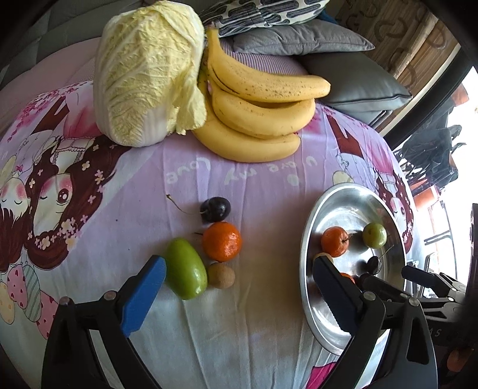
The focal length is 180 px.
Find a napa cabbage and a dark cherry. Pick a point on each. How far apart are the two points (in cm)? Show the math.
Napa cabbage: pixel (146, 71), depth: about 9.7 cm
Dark cherry: pixel (215, 208), depth: about 17.3 cm
Difference in the image plane: about 11.3 cm
Depth difference = 17.3 - 9.7 = 7.6 cm
Total distance = sqrt(difference in the image plane^2 + depth difference^2) = sqrt(11.3^2 + 7.6^2) = 13.6 cm
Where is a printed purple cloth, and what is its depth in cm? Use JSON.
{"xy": [269, 343], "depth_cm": 14.9}
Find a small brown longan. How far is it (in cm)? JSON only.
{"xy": [221, 275], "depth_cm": 15.4}
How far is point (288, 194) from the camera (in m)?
0.225
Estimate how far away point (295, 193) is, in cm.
22.8
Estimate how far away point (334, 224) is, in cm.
22.7
